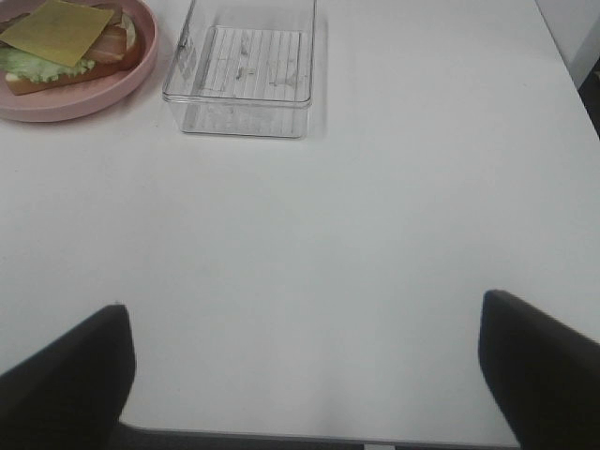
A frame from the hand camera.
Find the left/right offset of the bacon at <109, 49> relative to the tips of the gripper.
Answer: left 18.4 centimetres
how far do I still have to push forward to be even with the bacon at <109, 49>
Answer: 40.7 centimetres
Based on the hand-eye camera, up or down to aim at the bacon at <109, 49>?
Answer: up
